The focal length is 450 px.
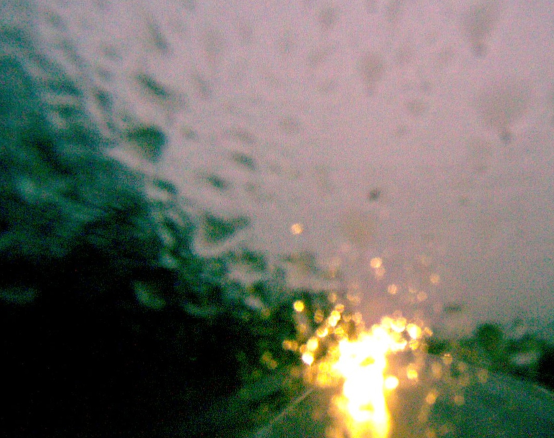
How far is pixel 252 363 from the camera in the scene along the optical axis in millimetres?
29614

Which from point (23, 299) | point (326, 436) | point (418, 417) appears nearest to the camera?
point (326, 436)

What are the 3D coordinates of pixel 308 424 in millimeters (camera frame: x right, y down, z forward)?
(488, 3820, 8180)

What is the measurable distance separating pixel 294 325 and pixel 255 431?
116 ft

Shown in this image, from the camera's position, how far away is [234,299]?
3692 centimetres

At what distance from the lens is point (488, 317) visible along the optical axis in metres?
2.56

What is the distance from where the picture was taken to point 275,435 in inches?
300

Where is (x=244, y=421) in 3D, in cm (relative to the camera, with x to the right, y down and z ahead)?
(-86, 450, 1000)

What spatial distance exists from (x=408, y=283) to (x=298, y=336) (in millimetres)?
41591

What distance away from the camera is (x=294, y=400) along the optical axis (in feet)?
40.2

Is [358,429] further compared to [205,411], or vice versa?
[205,411]

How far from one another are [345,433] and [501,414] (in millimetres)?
3492

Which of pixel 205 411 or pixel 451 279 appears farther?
pixel 205 411

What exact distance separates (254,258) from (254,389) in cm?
1892

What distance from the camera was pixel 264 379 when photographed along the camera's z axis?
20749 mm

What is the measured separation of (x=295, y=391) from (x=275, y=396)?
1.20 meters

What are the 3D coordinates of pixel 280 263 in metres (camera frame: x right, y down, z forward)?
(0.28, 5.39, 59.19)

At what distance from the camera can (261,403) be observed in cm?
1220

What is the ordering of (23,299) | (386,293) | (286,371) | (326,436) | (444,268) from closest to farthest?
(444,268) → (386,293) → (326,436) → (23,299) → (286,371)

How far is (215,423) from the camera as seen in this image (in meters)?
10.0

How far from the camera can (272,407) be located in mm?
11598

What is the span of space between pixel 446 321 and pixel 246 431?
7.12m

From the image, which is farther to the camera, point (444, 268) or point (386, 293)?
point (386, 293)
